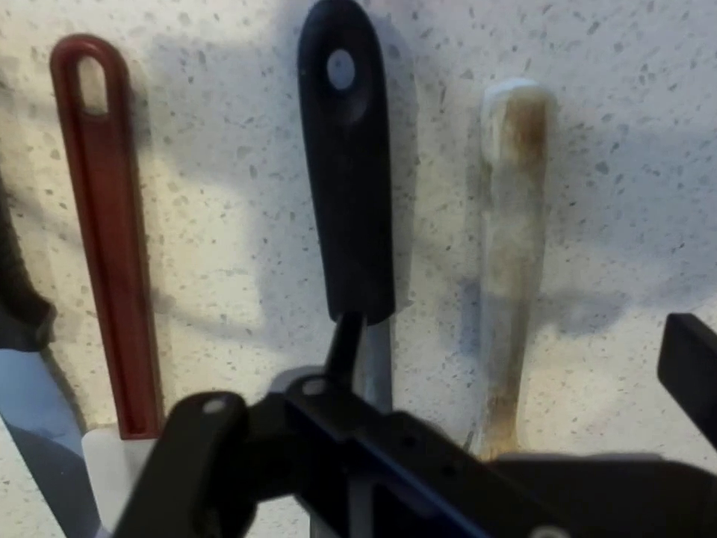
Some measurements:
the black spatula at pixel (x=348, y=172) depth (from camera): 17.7 centimeters
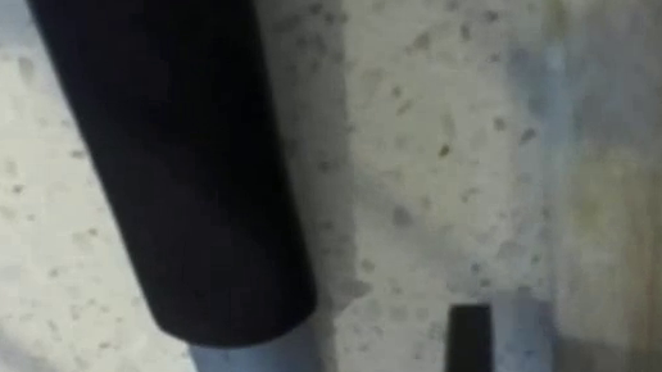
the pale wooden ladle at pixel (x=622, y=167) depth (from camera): 14.3 centimeters
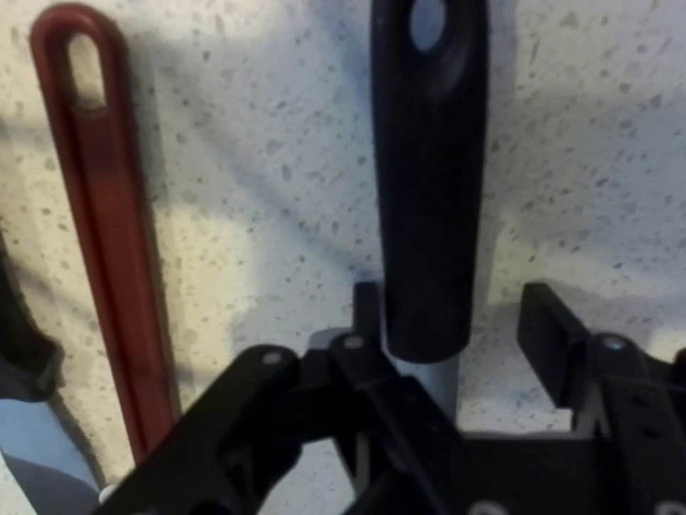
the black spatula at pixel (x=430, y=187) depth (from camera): 12.6 centimeters
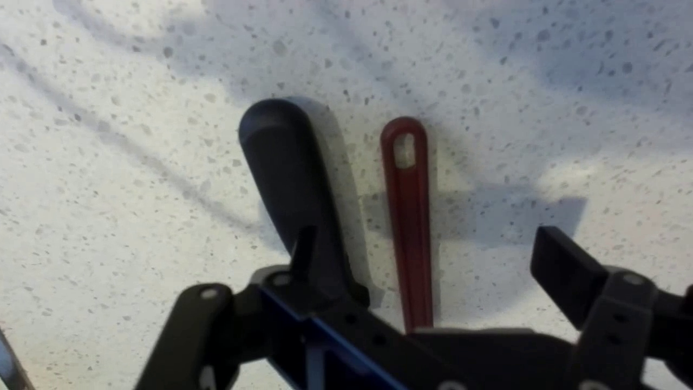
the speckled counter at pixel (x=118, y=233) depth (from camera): 19.4 centimeters
